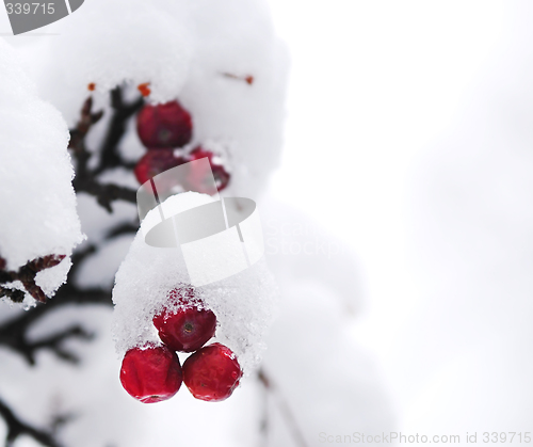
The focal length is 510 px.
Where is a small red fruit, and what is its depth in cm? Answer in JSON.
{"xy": [150, 373], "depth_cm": 8.0}
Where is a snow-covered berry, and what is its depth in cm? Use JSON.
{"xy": [212, 372], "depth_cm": 8.1}
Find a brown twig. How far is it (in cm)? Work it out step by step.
Pixel: (106, 150)
Edge pixels: (98, 203), (113, 90)
Span in the image = √((113 - 98)² + (203 - 90)²) = 114 px
True span ≈ 2.7 cm
Distance from the camera = focal length · true span / span in the image = 510 · 2.7 / 114 = 12.1 cm
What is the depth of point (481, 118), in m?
0.163
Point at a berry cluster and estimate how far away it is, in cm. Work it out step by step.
Pixel: (164, 361)
Edge pixels: (131, 395), (215, 328)
Span in the image = √((215 - 131)² + (395 - 328)²) = 107 px
True span ≈ 1.7 cm
Distance from the camera = focal length · true span / span in the image = 510 · 1.7 / 107 = 8.1 cm
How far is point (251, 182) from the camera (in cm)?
11.8
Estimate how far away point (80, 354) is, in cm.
12.7
